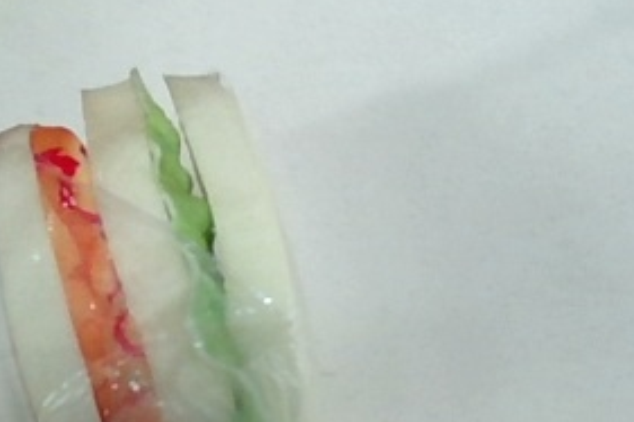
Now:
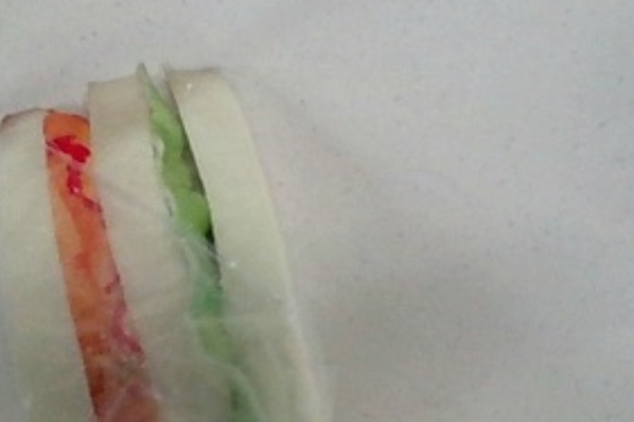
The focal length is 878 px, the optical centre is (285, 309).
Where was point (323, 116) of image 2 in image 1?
[355, 208]
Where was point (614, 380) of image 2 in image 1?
[556, 395]
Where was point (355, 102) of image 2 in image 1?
[377, 199]
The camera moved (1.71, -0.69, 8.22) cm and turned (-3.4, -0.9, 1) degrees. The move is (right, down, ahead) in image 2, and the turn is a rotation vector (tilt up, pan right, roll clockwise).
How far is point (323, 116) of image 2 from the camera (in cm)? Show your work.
Same point in image 1: (355, 208)
Lens distortion: small
Corrected for the turn = (355, 208) rotated by (3.4, 0.9, -1) degrees = (367, 153)
Parallax in x = 367 - 323 = 44 px
Pixels from centre = 367 - 285 = 82 px
Depth = (focal length * move right - pixels from centre * move ahead) / parallax = (878 * 1.71 - 82 * 8.22) / 44 = (1501.38 - 674.04) / 44 = 827.34 / 44 = 18.8 cm
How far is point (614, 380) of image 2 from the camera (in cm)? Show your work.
Same point in image 1: (556, 395)
Lens distortion: small
Corrected for the turn = (556, 395) rotated by (3.4, 0.9, -1) degrees = (571, 338)
Parallax in x = 571 - 614 = -43 px
Pixels from centre = 571 - 285 = 286 px
Depth = (focal length * move right - pixels from centre * move ahead) / parallax = (878 * 1.71 - 286 * 8.22) / (-43) = (1501.38 - 2350.92) / (-43) = -849.54 / (-43) = 19.8 cm
